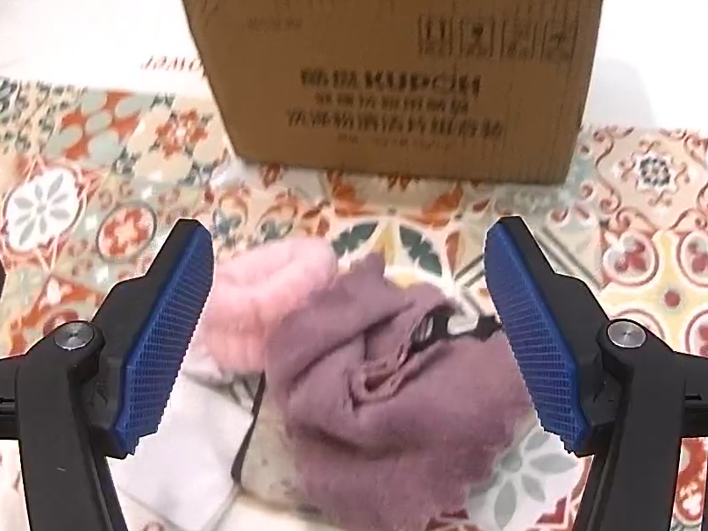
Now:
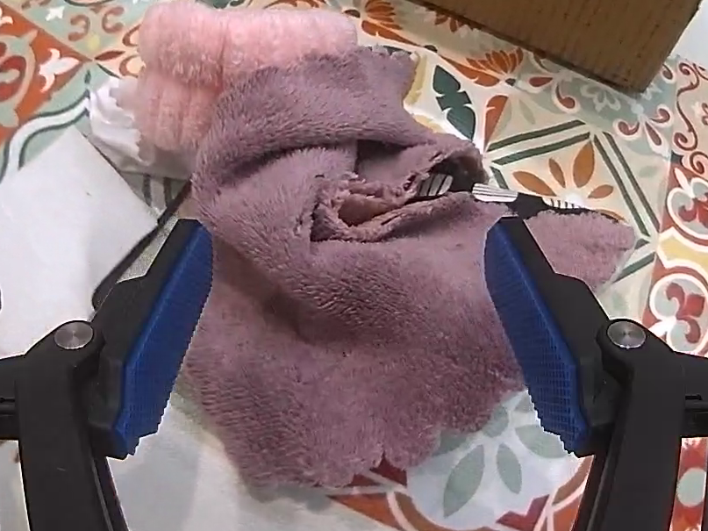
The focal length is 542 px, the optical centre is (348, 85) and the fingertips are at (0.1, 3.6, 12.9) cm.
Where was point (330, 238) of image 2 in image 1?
[364, 404]
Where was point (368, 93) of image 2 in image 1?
[357, 300]
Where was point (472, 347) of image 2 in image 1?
[466, 437]
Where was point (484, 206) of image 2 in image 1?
[456, 341]
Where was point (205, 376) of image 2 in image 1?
[322, 498]
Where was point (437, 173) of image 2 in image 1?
[420, 324]
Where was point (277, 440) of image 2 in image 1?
[377, 519]
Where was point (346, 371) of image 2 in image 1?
[401, 470]
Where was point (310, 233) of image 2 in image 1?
[352, 406]
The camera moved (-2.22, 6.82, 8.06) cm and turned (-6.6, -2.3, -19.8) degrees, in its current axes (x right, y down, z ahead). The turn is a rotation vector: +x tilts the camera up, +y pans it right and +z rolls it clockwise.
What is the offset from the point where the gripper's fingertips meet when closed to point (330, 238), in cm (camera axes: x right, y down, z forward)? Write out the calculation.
In image 1: (364, 404)
Lens distortion: too large to triangulate
Estimated depth ≈ 13.5 cm
Right of the camera = (x − centre x) × depth ÷ focal length = (330 − 348) × 13.5 ÷ 542 = -0.4 cm
Down from the camera = (y − centre y) × depth ÷ focal length = (238 − 85) × 13.5 ÷ 542 = 3.8 cm
Offset = (right, down, depth) − fingertips = (-0.4, 3.8, 13.5) − (0.1, 3.6, 12.9) = (-0.5, 0.2, 0.6) cm
Between the fingers? yes
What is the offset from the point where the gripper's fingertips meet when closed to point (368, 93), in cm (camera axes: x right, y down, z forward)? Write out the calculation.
In image 1: (357, 300)
Lens distortion: too large to triangulate
Estimated depth ≈ 17.1 cm
Right of the camera = (x − centre x) × depth ÷ focal length = (368 − 348) × 17.1 ÷ 542 = 0.6 cm
Down from the camera = (y − centre y) × depth ÷ focal length = (93 − 85) × 17.1 ÷ 542 = 0.3 cm
Offset = (right, down, depth) − fingertips = (0.6, 0.3, 17.1) − (0.1, 3.6, 12.9) = (0.5, -3.3, 4.2) cm
Between the fingers? no
